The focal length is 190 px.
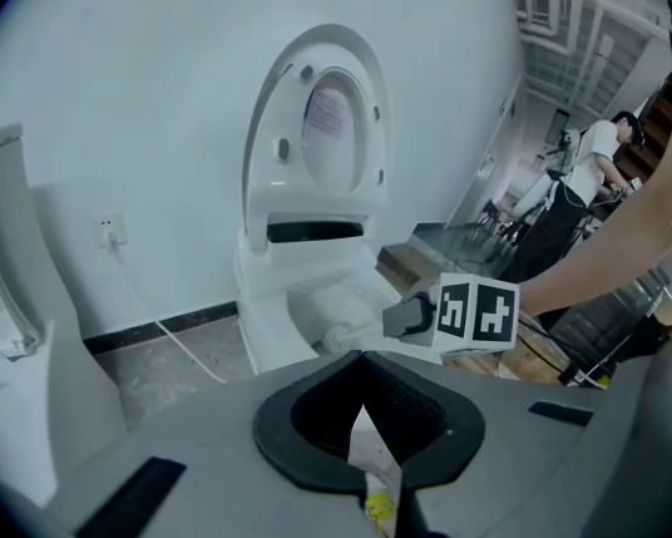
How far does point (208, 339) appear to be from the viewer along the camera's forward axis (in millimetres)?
654

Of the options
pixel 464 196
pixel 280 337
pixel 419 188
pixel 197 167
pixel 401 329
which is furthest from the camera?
pixel 464 196

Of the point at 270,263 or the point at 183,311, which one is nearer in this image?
the point at 270,263

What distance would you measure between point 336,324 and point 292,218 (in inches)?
14.69

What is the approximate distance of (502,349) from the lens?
0.445 ft

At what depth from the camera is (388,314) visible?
1.065 ft

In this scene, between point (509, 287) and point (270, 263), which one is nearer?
point (509, 287)

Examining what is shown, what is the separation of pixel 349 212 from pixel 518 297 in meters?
0.423

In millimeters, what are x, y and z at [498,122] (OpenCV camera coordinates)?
(1635, -1508, 1211)

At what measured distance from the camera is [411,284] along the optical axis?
1.165 metres

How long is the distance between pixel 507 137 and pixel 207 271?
3.336 m

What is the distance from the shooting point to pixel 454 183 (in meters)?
1.405

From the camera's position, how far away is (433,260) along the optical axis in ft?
4.443

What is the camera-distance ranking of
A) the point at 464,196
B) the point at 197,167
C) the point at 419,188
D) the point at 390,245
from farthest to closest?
1. the point at 464,196
2. the point at 390,245
3. the point at 419,188
4. the point at 197,167

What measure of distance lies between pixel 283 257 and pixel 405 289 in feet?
3.064

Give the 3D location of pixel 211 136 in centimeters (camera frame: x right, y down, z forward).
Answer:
(-30.7, -31.0, 35.7)

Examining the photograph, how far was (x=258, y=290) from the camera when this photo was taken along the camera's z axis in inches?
15.14

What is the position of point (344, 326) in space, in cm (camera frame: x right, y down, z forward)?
(2.5, 19.2, 61.9)

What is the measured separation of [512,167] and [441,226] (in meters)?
2.649

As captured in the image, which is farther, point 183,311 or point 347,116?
point 183,311

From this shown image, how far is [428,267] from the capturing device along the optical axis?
125.4 centimetres

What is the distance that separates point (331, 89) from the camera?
1.207ft

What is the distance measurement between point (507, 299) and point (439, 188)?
4.802 ft
